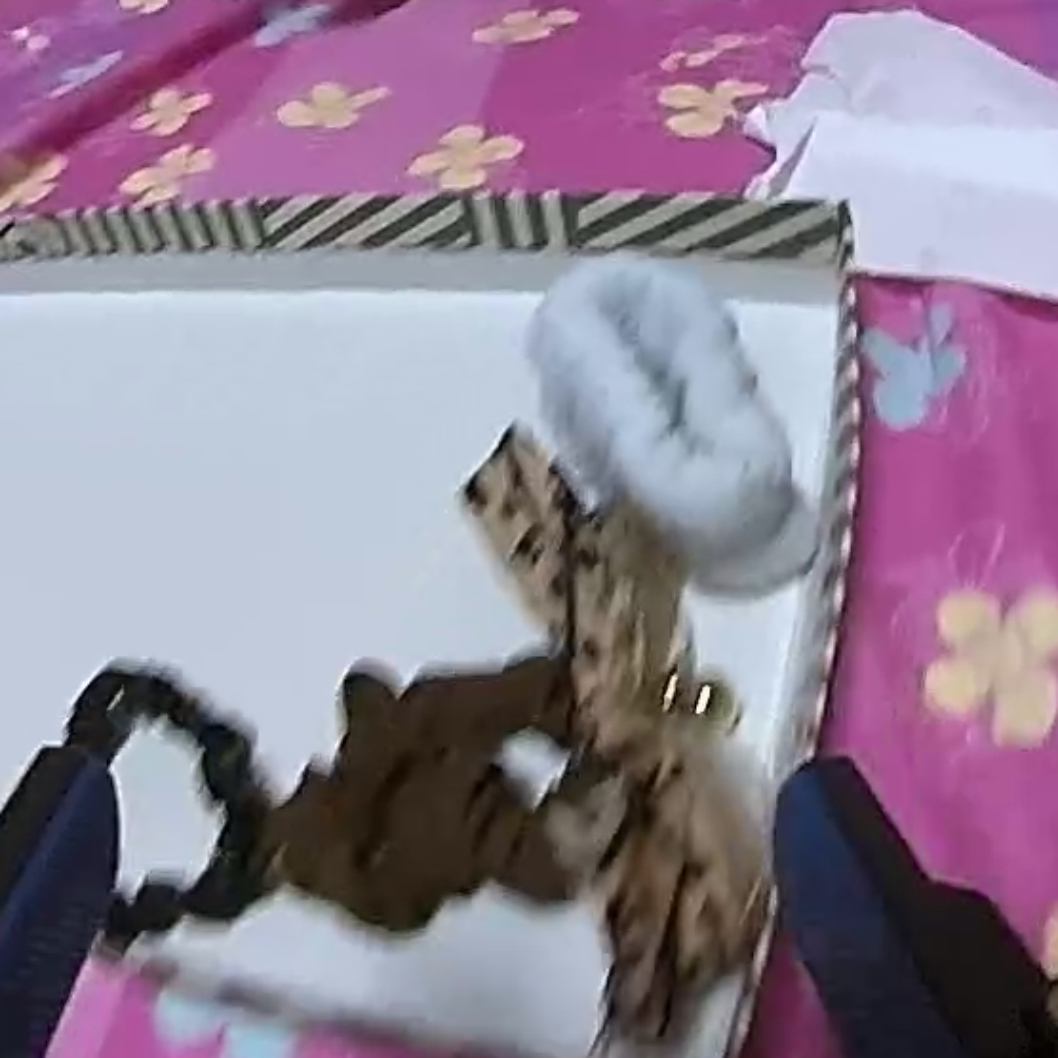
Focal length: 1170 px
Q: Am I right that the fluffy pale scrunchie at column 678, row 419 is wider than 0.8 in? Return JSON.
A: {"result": true}
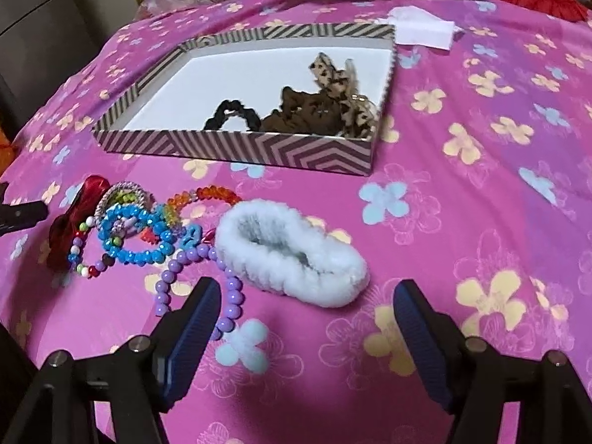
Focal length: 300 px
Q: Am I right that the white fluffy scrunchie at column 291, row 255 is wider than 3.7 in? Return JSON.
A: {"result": false}
